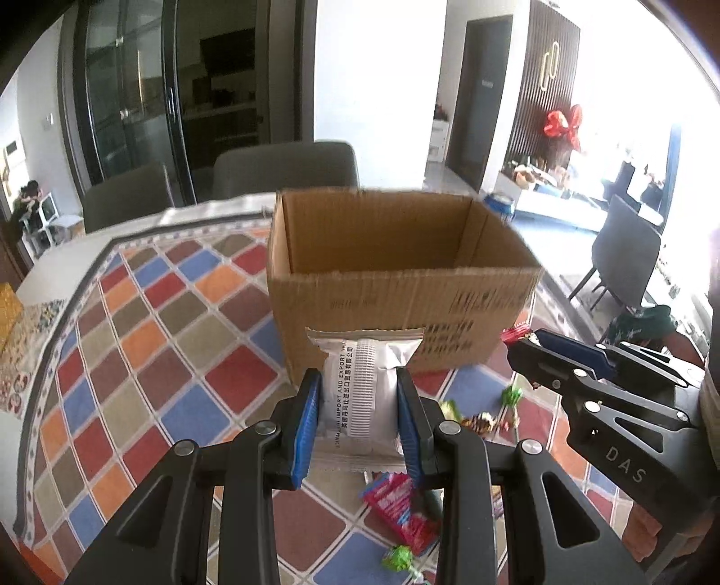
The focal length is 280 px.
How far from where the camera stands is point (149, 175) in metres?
0.57

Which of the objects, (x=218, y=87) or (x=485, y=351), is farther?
(x=218, y=87)

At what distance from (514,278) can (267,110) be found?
60.20 inches

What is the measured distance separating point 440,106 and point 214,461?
3934 millimetres

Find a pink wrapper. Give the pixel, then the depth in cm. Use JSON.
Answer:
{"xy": [398, 504], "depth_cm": 18.6}

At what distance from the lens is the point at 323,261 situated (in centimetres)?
33.2

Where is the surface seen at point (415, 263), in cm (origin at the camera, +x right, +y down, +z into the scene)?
(7.6, -5.5, 35.4)

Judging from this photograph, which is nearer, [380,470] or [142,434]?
[380,470]

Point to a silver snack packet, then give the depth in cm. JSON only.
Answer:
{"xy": [365, 387], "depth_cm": 10.0}

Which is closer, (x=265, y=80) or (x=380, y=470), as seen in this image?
(x=380, y=470)

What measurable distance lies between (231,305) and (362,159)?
1.18 meters

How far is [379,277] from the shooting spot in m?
0.18

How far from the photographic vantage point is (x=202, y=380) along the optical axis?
0.885ft

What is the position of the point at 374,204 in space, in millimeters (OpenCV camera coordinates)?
(19, -110, 286)

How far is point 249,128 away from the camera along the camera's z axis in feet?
8.04

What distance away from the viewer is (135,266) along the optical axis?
15.82 inches

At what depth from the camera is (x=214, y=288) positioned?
37.0cm

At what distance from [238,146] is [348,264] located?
314.5cm

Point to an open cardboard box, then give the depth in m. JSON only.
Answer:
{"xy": [396, 293], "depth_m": 0.189}

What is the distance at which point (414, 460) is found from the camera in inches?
2.82
